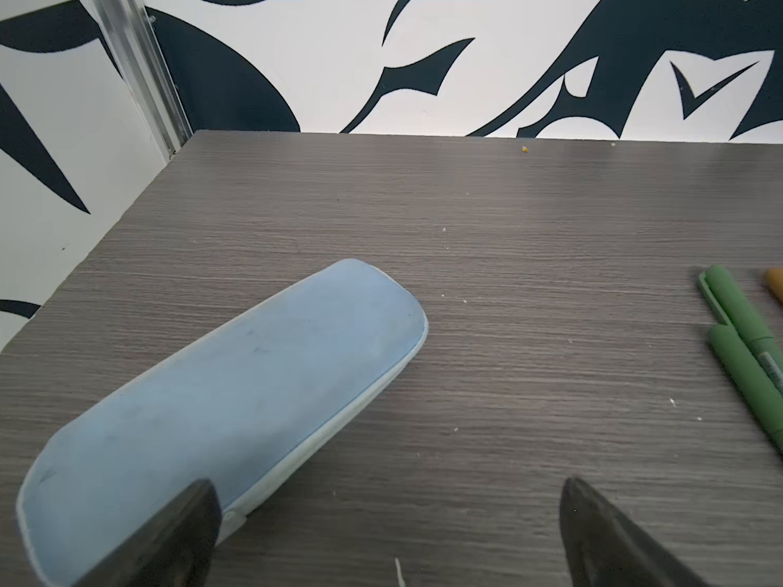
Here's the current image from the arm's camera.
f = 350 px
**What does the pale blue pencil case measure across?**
Roughly 72 millimetres.

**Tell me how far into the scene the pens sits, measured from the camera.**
Depth: 185 millimetres.

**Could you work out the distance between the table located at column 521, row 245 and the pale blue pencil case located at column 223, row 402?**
230 millimetres

